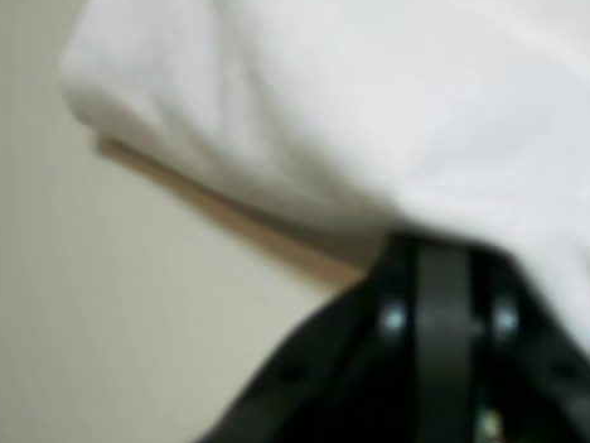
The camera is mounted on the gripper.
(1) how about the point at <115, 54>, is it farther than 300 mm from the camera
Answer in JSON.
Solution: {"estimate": false}
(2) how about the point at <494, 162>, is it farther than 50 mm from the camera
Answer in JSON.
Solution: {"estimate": true}
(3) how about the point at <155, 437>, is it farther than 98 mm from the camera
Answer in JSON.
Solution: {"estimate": true}
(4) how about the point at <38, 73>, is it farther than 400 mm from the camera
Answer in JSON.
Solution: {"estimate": false}
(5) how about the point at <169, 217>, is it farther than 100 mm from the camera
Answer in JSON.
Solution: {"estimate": true}
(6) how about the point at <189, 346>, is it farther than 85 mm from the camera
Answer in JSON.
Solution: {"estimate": true}
